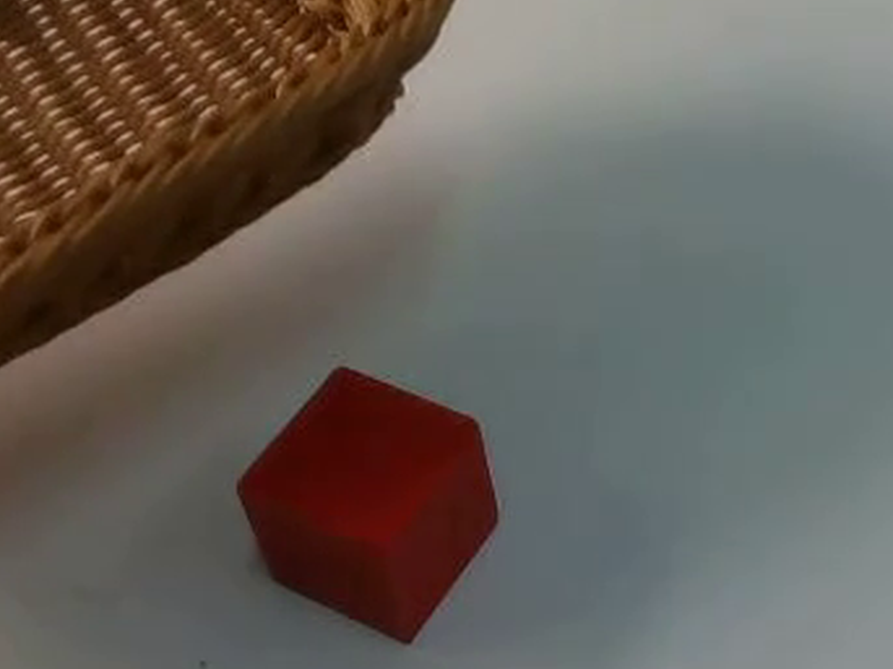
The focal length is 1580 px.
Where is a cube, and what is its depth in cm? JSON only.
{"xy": [368, 501], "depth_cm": 43.6}
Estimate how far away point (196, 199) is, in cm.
39.5
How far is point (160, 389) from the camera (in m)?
0.535
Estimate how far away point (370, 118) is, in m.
0.433
